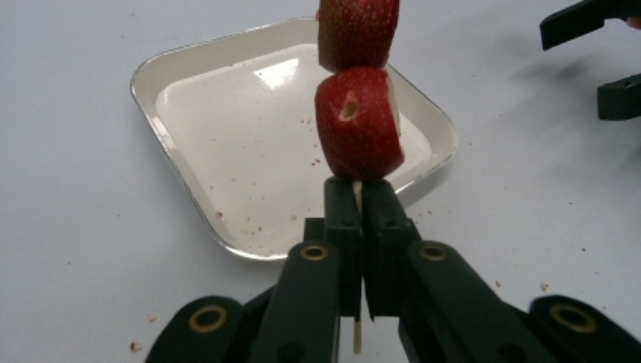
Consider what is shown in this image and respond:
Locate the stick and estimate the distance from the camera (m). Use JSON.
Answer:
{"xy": [357, 195], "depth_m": 0.093}

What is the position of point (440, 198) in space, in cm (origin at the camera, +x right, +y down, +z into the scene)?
(6.8, 1.0, 18.7)

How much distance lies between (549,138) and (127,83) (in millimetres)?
285

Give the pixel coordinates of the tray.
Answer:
(174, 152)

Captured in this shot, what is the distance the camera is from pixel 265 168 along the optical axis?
17.8 centimetres

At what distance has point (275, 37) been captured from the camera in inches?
9.16

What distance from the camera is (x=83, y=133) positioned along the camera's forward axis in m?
0.18

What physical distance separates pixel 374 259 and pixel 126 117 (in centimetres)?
17.8

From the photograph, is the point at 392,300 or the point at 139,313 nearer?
the point at 392,300

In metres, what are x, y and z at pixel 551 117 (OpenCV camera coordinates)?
(0.171, -0.048, 0.242)

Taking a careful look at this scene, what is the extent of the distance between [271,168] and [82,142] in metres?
0.10

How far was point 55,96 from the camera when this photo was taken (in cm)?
19.2

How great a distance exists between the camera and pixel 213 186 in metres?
0.17

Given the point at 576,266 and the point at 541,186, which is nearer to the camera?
the point at 576,266

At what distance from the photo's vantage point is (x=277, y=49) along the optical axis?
238mm

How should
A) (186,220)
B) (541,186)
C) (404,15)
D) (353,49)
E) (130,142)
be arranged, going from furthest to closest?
(404,15) > (541,186) > (130,142) > (186,220) > (353,49)

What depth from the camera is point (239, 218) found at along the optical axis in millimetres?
161

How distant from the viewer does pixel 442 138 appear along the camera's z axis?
19.8cm

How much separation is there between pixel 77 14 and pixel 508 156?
1.042ft
